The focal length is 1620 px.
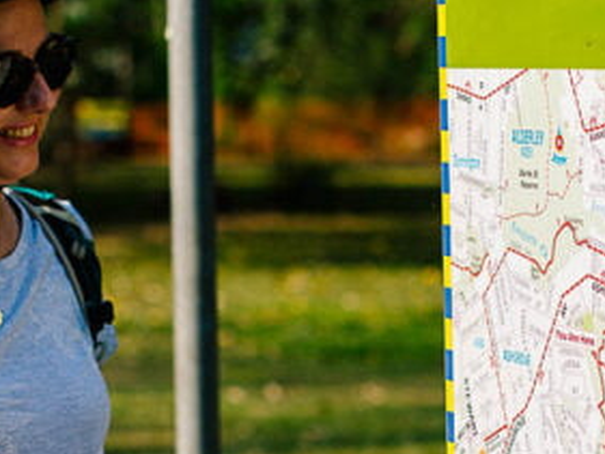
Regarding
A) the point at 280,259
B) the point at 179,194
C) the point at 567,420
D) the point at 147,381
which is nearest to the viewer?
the point at 567,420

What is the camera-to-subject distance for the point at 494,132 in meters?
2.29

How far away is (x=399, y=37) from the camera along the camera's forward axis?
34130 millimetres

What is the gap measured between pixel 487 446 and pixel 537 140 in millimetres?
460

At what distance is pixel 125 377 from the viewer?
1033 cm

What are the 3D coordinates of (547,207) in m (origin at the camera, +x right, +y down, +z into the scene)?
(0.33, -0.03, 2.20)

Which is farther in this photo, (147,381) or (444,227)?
(147,381)

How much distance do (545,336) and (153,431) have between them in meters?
6.62

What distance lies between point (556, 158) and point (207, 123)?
3.88ft

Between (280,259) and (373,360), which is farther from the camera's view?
(280,259)

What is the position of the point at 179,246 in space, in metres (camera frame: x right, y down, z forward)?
(-0.25, 0.04, 3.26)

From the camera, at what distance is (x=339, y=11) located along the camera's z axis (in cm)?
2885

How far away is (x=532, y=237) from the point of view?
224 centimetres

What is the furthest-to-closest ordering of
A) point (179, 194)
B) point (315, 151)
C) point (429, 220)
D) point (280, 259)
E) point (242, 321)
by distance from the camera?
point (315, 151) > point (429, 220) > point (280, 259) > point (242, 321) > point (179, 194)

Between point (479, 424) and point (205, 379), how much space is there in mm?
963

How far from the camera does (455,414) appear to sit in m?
2.41

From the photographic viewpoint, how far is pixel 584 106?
6.96ft

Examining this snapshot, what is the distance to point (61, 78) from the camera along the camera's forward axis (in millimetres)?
2323

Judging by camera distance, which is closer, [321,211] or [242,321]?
[242,321]

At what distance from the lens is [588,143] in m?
2.12

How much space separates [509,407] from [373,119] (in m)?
30.8

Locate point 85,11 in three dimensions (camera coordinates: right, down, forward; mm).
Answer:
(-2704, -2679, 20023)

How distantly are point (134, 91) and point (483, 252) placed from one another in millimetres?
27945
